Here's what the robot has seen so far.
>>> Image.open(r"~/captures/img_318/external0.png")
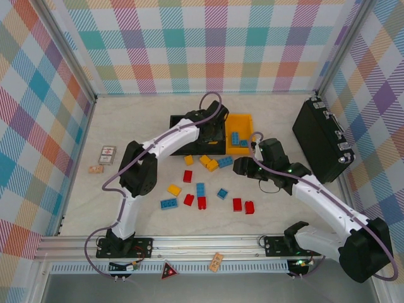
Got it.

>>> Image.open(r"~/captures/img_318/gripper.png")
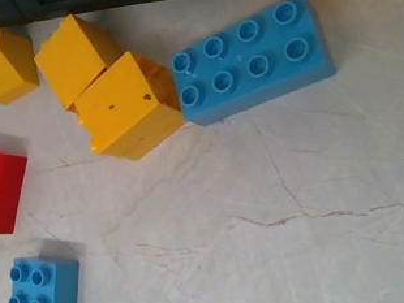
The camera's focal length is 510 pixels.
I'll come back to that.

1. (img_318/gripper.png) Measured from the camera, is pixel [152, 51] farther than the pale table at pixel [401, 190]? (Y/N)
Y
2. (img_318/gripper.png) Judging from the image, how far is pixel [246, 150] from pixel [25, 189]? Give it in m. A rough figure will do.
Around 0.14 m
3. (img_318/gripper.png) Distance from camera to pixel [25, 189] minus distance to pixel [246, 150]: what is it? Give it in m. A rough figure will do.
Around 0.06 m
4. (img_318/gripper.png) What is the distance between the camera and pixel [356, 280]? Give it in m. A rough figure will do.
Around 0.21 m
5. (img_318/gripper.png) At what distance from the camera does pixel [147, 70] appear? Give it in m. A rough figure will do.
Around 0.23 m
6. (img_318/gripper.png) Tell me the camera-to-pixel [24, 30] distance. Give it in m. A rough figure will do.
Around 0.31 m
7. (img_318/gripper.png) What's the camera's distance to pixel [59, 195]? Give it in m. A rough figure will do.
Around 0.28 m
